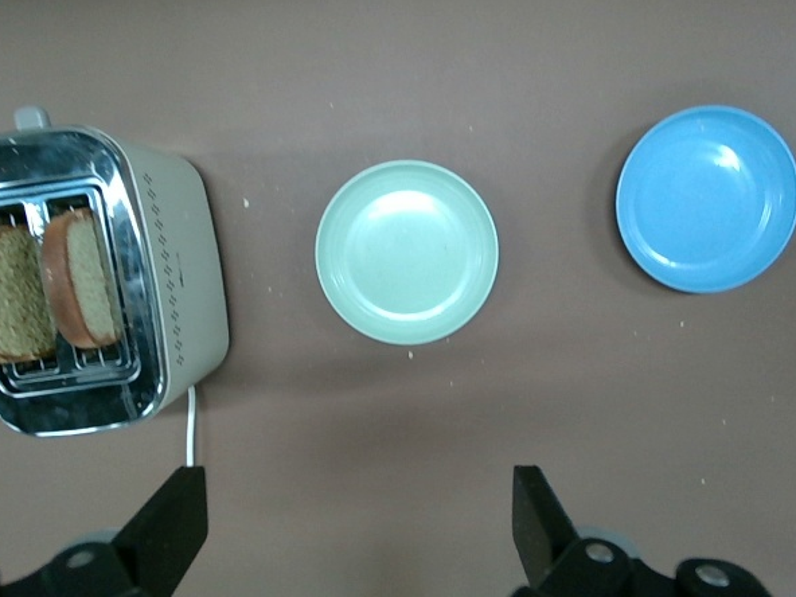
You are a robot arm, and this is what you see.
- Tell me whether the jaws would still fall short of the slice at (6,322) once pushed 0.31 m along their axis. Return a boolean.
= false
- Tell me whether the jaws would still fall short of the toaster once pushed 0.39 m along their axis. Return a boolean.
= false
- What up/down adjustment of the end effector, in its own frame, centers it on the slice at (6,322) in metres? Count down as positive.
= -0.009
